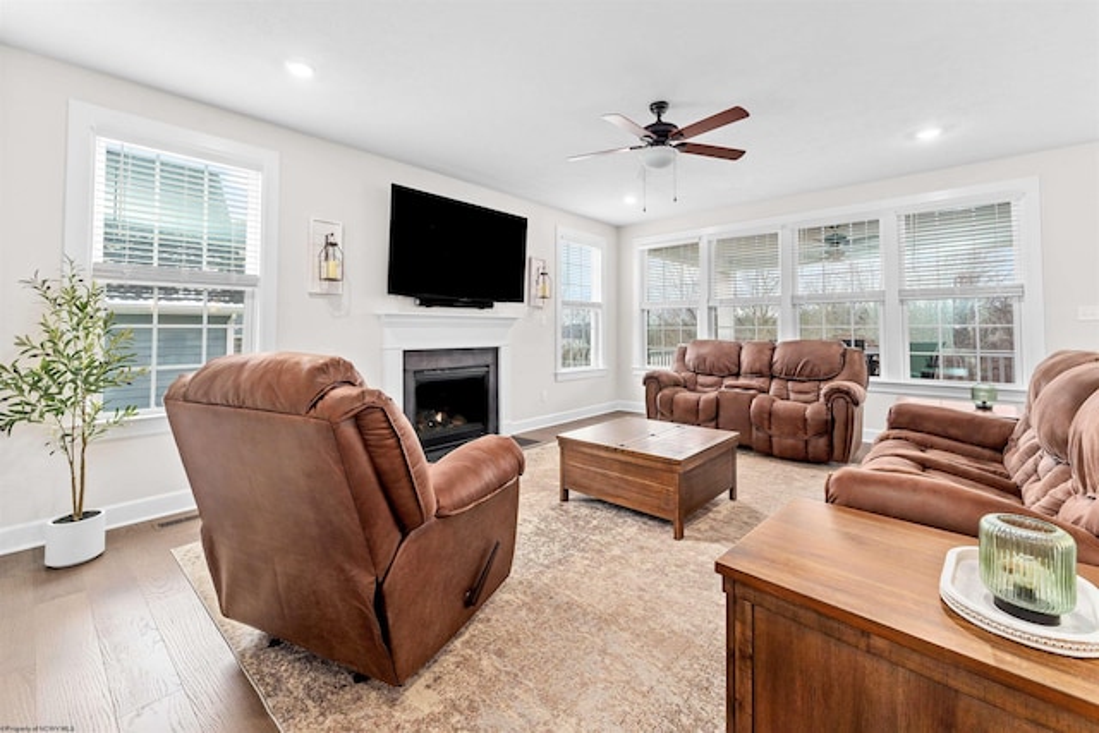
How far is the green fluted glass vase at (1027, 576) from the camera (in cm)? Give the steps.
Edge pixels: (1029, 516), (1029, 622)
True size ≈ 18.6 cm
Size in pixels = 622 − 516 = 106 px
Focal length ≈ 470 px
Distance = focal length × true size / size in pixels = 470 × 18.6 / 106 = 82.5 cm
